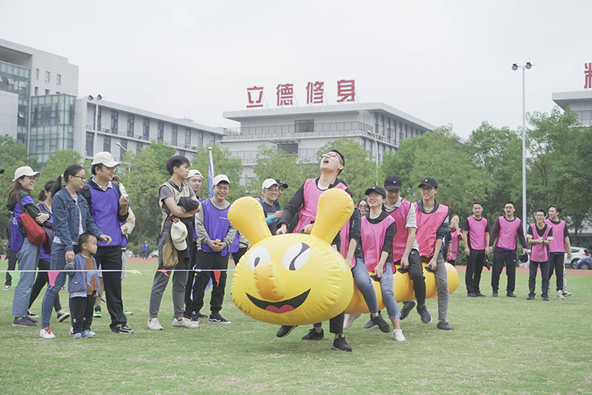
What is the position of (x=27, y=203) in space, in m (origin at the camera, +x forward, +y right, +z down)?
(7.89, -3.54, 0.08)

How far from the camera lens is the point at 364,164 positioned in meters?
43.2

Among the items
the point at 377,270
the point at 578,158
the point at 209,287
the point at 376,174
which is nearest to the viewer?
the point at 377,270

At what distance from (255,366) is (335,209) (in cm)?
177

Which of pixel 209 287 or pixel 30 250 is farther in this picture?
pixel 209 287

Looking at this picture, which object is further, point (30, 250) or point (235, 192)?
point (235, 192)

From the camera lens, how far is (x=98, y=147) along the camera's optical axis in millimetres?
70188

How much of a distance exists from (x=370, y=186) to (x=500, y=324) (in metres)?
33.6

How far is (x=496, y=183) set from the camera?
43.6m

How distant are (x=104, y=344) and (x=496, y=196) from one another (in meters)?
42.1

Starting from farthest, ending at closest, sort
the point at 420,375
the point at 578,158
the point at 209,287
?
the point at 578,158 → the point at 209,287 → the point at 420,375

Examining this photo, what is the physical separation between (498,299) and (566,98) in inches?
2228

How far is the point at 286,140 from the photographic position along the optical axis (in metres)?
69.5

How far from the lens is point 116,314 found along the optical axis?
730cm

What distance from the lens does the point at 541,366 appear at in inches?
218

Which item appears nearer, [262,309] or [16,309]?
[262,309]

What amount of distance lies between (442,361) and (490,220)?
1599 inches

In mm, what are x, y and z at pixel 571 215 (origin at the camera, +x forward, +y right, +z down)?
(40875, 18828, 1235)

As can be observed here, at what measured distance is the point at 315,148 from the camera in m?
68.4

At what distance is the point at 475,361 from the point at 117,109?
241ft

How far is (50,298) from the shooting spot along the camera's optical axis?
6.88 meters

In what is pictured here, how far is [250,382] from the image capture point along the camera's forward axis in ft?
15.6

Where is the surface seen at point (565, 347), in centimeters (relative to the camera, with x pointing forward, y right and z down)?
(663, 299, 166)
